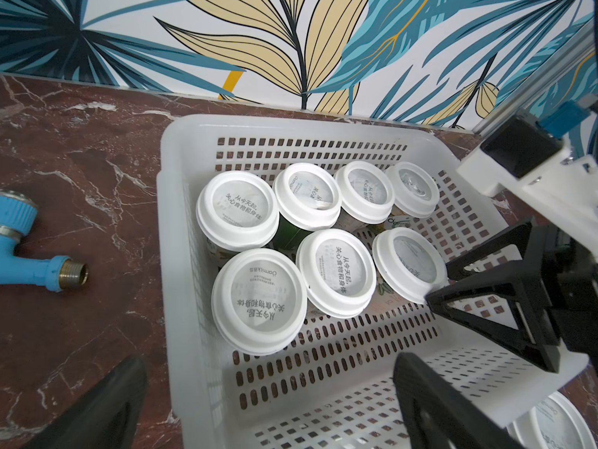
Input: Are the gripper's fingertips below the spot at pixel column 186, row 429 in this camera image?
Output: No.
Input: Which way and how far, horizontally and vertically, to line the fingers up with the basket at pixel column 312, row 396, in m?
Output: 0.039 meters right and 0.154 meters down to line up with the basket at pixel column 312, row 396.
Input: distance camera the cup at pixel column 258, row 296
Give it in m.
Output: Close to 0.195 meters.
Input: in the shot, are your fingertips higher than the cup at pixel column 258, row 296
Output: No.
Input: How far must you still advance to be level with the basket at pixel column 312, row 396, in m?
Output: About 0.079 meters along the axis.
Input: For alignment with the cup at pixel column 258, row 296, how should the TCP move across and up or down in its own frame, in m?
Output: To center the cup at pixel column 258, row 296 on the tool axis, the gripper moves 0.008 meters left and 0.050 meters down.
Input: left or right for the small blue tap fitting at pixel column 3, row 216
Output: Left, judging by the image.
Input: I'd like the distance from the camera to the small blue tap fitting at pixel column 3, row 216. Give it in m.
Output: Close to 0.211 meters.
